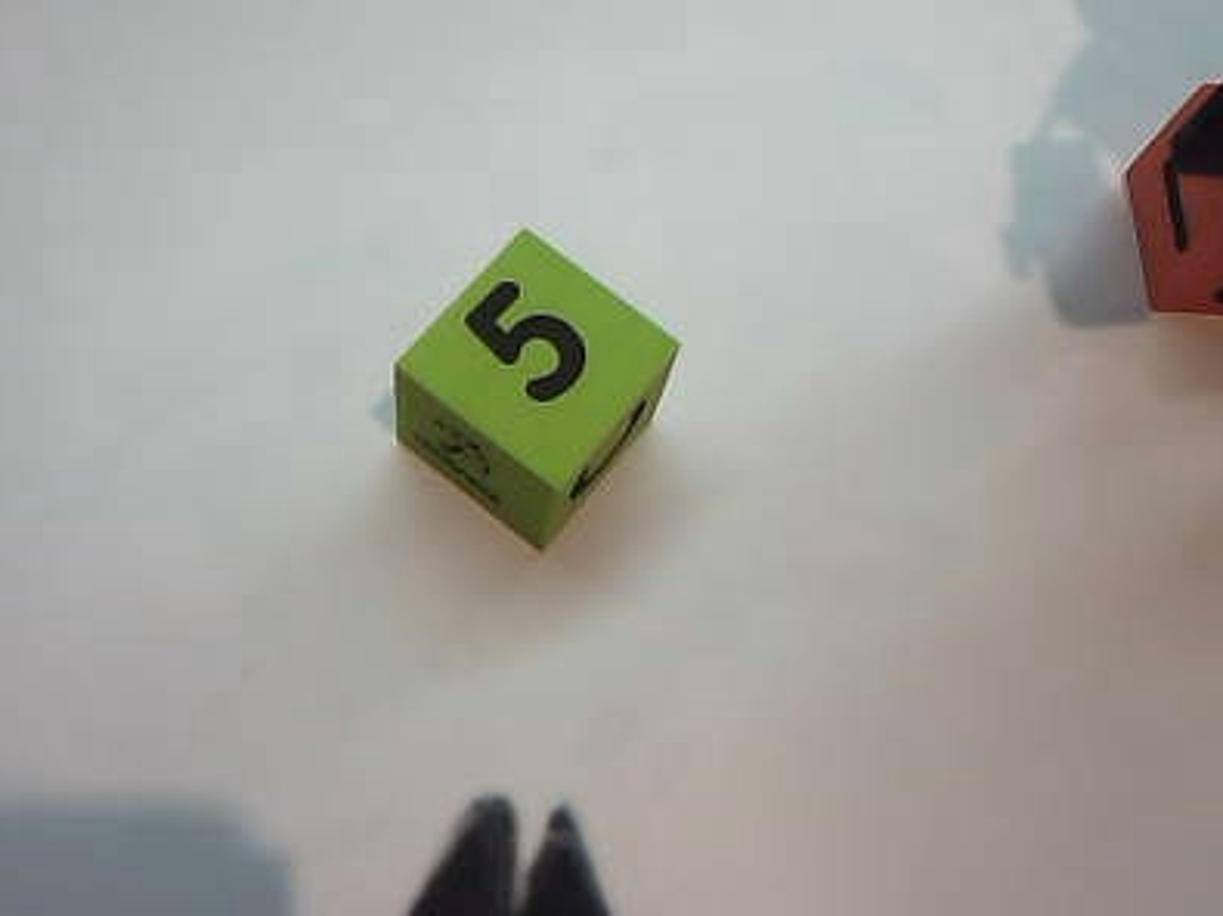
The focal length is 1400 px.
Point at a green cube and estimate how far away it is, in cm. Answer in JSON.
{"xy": [530, 382], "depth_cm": 34.0}
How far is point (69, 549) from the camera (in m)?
0.36
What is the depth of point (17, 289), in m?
0.39
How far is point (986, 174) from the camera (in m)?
0.45
